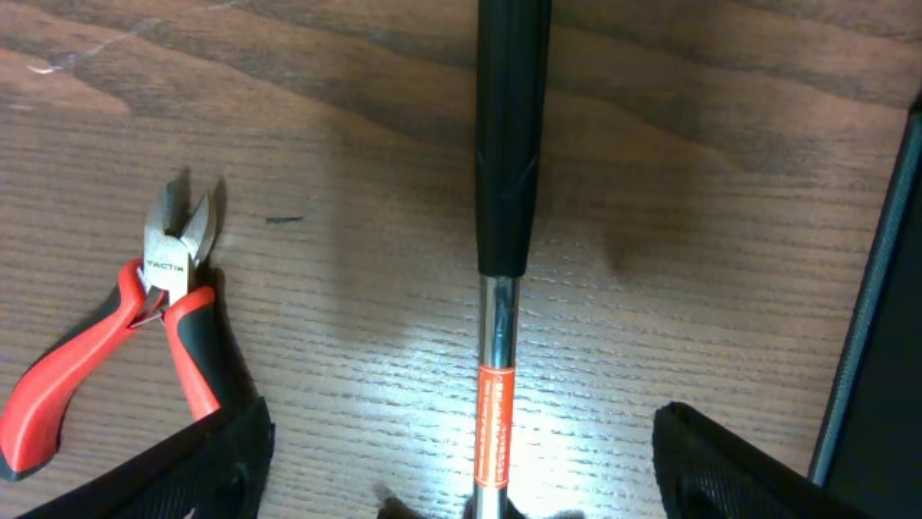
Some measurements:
A robot computes the horizontal offset from the screwdriver at pixel 507,185 to the pliers at pixel 154,294 in image pixels, with x increasing rightward. Is that offset negative or positive? Answer in JSON.
Answer: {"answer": "negative"}
Working rightmost-first in the camera view, which should be grasped before the other, the pliers at pixel 154,294 or the screwdriver at pixel 507,185? Answer in JSON.
Answer: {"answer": "the screwdriver"}
If you spun the picture half a turn, which of the screwdriver at pixel 507,185 or the pliers at pixel 154,294 would sit higher in the frame? Answer in JSON.
Answer: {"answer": "the pliers"}
